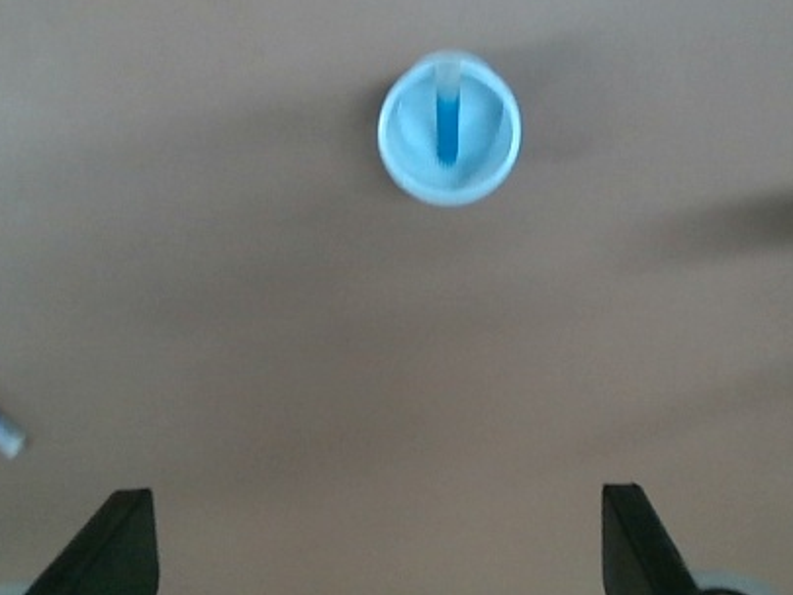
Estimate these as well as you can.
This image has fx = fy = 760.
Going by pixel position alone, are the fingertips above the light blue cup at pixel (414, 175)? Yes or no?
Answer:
no
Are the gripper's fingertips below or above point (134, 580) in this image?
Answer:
above
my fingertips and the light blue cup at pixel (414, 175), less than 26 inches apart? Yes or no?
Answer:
yes
